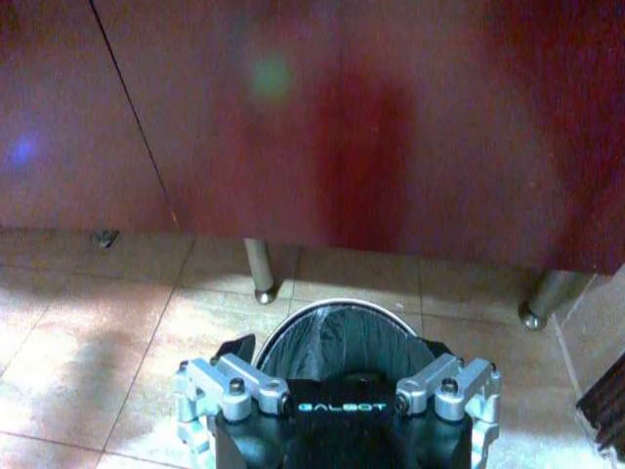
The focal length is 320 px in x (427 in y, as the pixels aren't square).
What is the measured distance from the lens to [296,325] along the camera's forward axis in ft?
1.41
